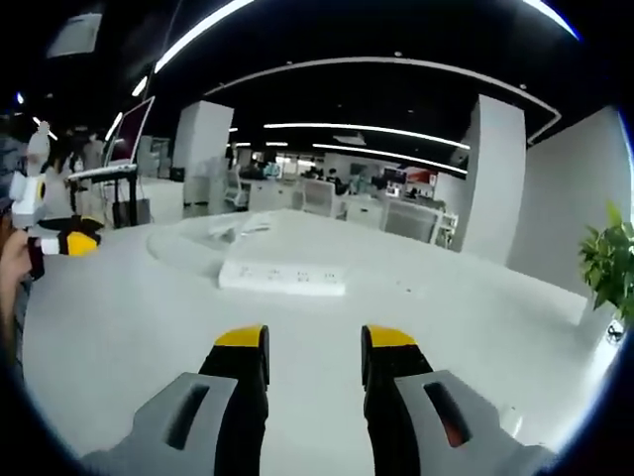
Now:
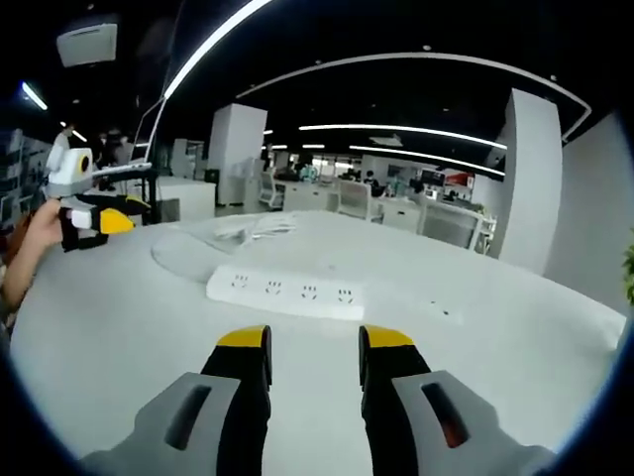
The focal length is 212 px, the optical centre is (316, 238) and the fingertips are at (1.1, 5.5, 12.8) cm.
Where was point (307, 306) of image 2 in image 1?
[302, 287]
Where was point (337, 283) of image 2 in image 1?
[323, 269]
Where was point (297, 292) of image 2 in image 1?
[293, 276]
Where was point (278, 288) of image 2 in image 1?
[278, 275]
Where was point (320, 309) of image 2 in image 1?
[311, 289]
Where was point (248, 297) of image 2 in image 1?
[253, 283]
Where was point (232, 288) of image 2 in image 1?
[241, 277]
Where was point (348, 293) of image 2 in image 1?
[332, 276]
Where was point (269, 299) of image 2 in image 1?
[271, 284]
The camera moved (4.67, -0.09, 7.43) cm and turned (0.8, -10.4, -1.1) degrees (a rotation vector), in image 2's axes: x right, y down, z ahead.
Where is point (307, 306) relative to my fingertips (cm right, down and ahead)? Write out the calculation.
In image 1: (302, 287)
Lens distortion: small
With the camera's turn undone = (302, 287) rotated by (-0.8, 10.4, 1.1) degrees = (340, 290)
Shift in x = 340 - 307 = 33 px
Pixels from centre = 340 - 316 = 24 px
Depth = (focal length * move right - pixels from centre * move ahead) / shift = (212 * 4.67 - 24 * 7.43) / 33 = (990.04 - 178.32) / 33 = 811.72 / 33 = 24.6 cm
Right of the camera: about -1.1 cm
Down from the camera: about 8.2 cm
Offset = (right, down, depth) - fingertips = (-1.1, 8.2, 24.6) - (1.1, 5.5, 12.8) = (-2.2, 2.7, 11.8) cm
Is that point where the fingertips would close? no
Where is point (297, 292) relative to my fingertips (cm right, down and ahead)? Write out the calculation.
In image 1: (293, 276)
Lens distortion: small
With the camera's turn undone = (293, 276) rotated by (-0.8, 10.4, 1.1) degrees = (331, 279)
Shift in x = 331 - 297 = 34 px
Pixels from centre = 331 - 316 = 15 px
Depth = (focal length * move right - pixels from centre * move ahead) / shift = (212 * 4.67 - 15 * 7.43) / 34 = (990.04 - 111.45) / 34 = 878.59 / 34 = 25.8 cm
Right of the camera = (x - centre x) * depth / focal length = (297 - 316) * 25.8 / 212 = -2.3 cm
Down from the camera = (y - centre y) * depth / focal length = (292 - 238) * 25.8 / 212 = 6.6 cm
Offset = (right, down, depth) - fingertips = (-2.3, 6.6, 25.8) - (1.1, 5.5, 12.8) = (-3.4, 1.1, 13.0) cm
Is that point where the fingertips would close? no
